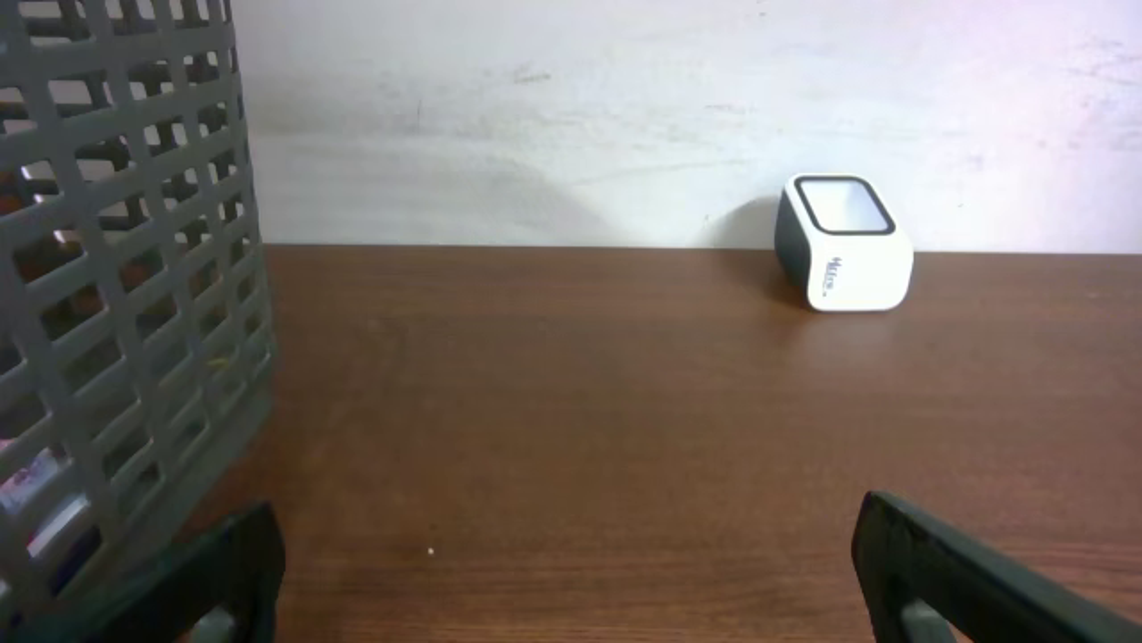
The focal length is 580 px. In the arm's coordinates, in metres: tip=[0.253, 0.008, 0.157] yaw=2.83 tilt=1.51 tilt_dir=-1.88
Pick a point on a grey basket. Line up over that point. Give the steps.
Grey basket: pixel (136, 340)
Where the gripper would land: below the picture
Offset right in the picture ≈ -0.187 m
Offset up in the picture ≈ 0.145 m
Picture right, in the arm's axes = (cos(yaw), sin(yaw)) = (cos(2.83), sin(2.83)) = (-0.952, 0.307)
Picture up, in the arm's axes = (-sin(yaw), cos(yaw)) = (-0.307, -0.952)
Move = offset right × picture right + offset up × picture up = -0.187 × (-0.952, 0.307) + 0.145 × (-0.307, -0.952) = (0.134, -0.195) m
Target = tip + move = (0.253, 0.008) + (0.134, -0.195) = (0.387, -0.187) m
Distance to move = √(0.134² + (-0.195)²) = 0.237 m
Lined up to begin with (within 0.02 m)? 0.237 ≥ 0.02, so no
